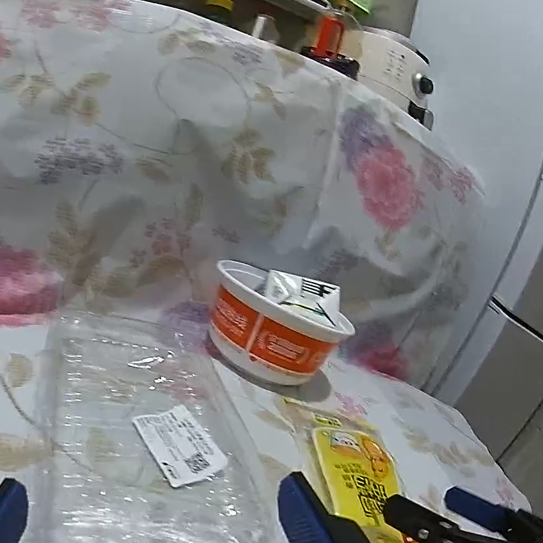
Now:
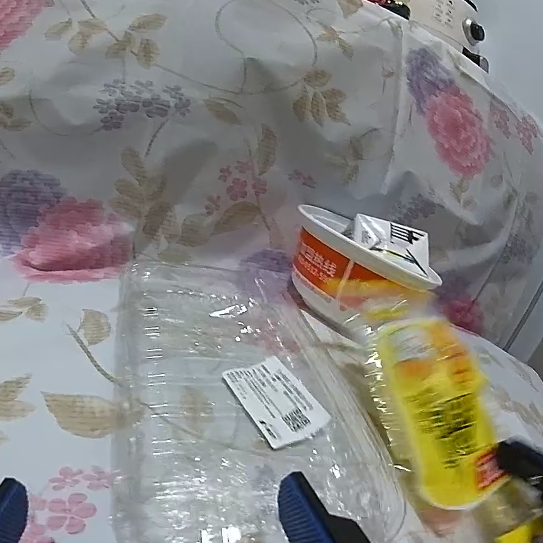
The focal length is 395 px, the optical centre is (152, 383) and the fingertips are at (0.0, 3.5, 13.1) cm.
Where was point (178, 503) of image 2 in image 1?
[84, 530]
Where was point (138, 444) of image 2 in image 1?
[50, 477]
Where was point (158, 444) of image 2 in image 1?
[69, 478]
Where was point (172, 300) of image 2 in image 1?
[95, 348]
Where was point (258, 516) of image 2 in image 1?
out of view
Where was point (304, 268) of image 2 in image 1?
[219, 321]
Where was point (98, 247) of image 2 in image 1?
[29, 294]
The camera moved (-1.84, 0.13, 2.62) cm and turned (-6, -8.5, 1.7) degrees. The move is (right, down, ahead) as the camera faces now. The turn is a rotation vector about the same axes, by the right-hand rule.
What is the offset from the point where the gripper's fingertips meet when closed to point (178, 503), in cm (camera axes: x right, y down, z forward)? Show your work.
Same point in image 1: (84, 530)
Lens distortion: too large to triangulate
Estimated depth: about 17.0 cm
Right of the camera: about 1.2 cm
Down from the camera: about 5.3 cm
Offset = (right, down, depth) - fingertips = (1.2, 5.3, 17.0) - (0.0, 3.5, 13.1) = (1.2, 1.8, 3.9) cm
Would closing now pinch that exact spot? no
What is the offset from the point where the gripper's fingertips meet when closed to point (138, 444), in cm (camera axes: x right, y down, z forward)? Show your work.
Same point in image 1: (50, 477)
Lens distortion: too large to triangulate
Estimated depth: about 19.6 cm
Right of the camera = (x - centre x) * depth / focal length = (138 - 152) * 19.6 / 395 = -0.7 cm
Down from the camera = (y - centre y) * depth / focal length = (444 - 383) * 19.6 / 395 = 3.0 cm
Offset = (right, down, depth) - fingertips = (-0.7, 3.0, 19.6) - (0.0, 3.5, 13.1) = (-0.7, -0.5, 6.5) cm
Would closing now pinch that exact spot? no
